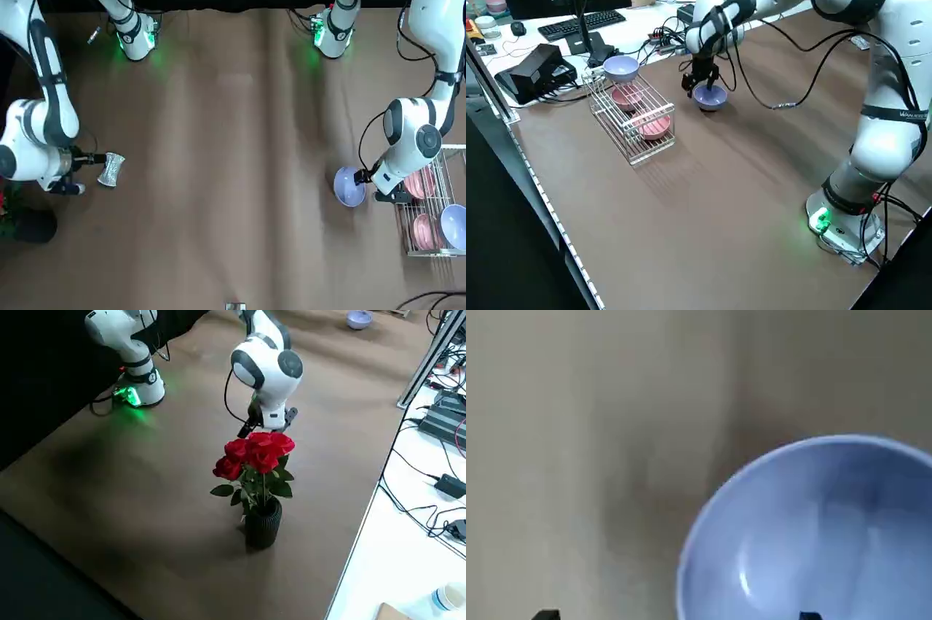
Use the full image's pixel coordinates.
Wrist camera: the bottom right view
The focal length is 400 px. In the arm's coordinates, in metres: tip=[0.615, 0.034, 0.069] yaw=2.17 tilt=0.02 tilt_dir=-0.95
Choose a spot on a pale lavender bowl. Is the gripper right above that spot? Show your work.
Pale lavender bowl: at (847, 576)
Going straight down, the gripper lands at: (687, 591)
Offset right in the image ≈ 0.083 m
Offset up in the image ≈ -0.006 m, after correcting for the viewing angle (in raw pixels, the point is above the landing spot)
Image right, in the arm's axes = (cos(yaw), sin(yaw)) = (cos(2.17), sin(2.17)) = (-0.564, 0.826)
Image up, in the arm's axes = (-sin(yaw), cos(yaw)) = (-0.826, -0.564)
Move = offset right × image right + offset up × image up = 0.083 × (-0.564, 0.826) + (-0.006) × (-0.826, -0.564) = (-0.042, 0.072) m
New position = tip + move = (0.615, 0.034) + (-0.042, 0.072) = (0.573, 0.106) m
Distance to move = √((-0.042)² + 0.072²) = 0.083 m
Lined up (within 0.02 m)? 0.083 ≥ 0.02, so no
